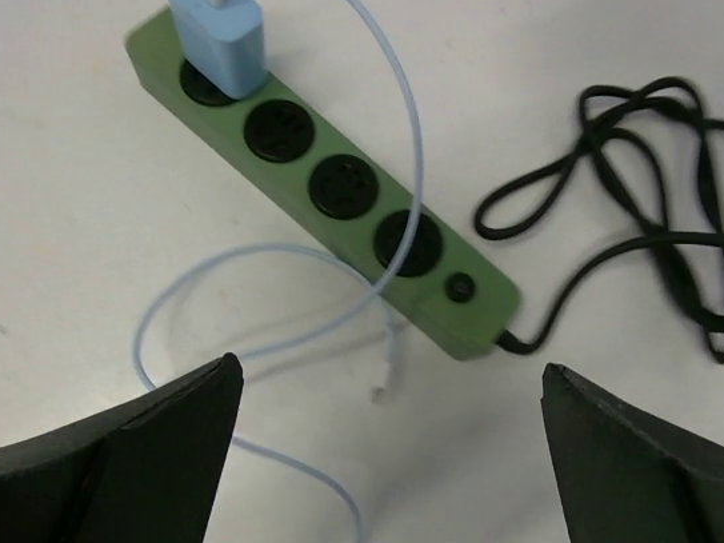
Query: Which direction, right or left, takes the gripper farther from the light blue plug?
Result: Right.
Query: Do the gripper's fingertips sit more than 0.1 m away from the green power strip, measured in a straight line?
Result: Yep.
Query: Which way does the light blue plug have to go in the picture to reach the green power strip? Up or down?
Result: Down.
